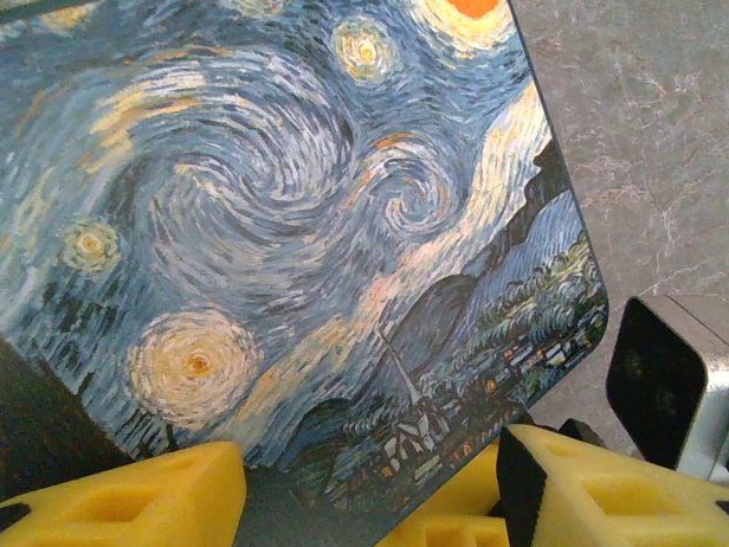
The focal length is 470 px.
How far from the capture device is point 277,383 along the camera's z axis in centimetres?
9.8

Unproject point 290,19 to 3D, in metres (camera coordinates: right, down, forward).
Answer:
(-0.015, -0.052, 0.096)

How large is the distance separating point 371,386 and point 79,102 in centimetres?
8.1

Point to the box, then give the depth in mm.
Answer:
(296, 230), 98 mm

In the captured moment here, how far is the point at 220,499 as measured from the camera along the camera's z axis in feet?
0.27

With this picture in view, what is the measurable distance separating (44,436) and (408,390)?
0.07m

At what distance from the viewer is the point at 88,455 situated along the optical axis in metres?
0.08

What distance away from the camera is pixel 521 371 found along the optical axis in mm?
128

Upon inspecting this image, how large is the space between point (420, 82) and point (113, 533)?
0.344ft

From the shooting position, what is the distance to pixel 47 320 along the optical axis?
0.08 metres

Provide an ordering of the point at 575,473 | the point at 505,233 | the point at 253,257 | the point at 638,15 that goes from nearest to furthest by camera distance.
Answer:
the point at 575,473, the point at 253,257, the point at 505,233, the point at 638,15

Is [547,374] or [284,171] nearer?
[284,171]

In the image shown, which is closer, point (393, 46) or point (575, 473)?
point (575, 473)

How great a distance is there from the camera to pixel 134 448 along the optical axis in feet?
0.28

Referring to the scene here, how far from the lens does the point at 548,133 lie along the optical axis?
0.13m

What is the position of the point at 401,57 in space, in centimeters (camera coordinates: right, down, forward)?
(0.9, -5.0, 10.8)

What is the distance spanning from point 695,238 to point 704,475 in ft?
0.75

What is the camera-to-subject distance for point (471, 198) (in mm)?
119
